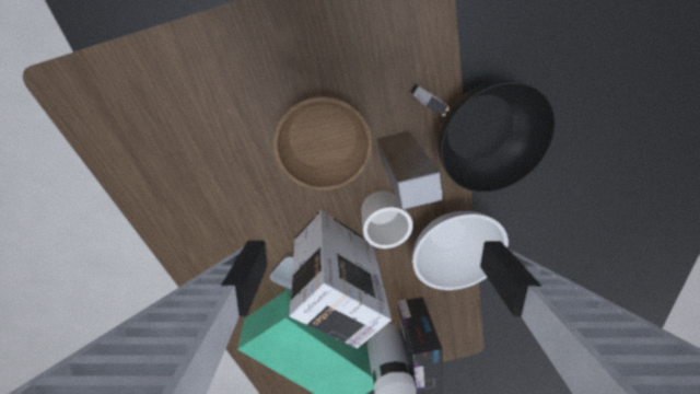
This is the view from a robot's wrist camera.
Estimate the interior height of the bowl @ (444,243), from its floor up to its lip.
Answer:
approx. 0.045 m
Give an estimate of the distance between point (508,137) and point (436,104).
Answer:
approx. 0.138 m
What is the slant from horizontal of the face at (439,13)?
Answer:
approx. 0°
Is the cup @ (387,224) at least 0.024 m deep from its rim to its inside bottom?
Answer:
yes
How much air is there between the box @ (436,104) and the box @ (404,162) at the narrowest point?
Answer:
approx. 0.036 m
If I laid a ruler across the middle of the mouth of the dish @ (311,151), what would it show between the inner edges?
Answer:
approx. 0.095 m
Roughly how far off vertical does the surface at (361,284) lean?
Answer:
approx. 0°
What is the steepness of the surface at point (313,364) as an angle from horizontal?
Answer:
approx. 0°
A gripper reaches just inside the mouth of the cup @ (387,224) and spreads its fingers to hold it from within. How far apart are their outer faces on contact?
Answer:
approx. 0.050 m
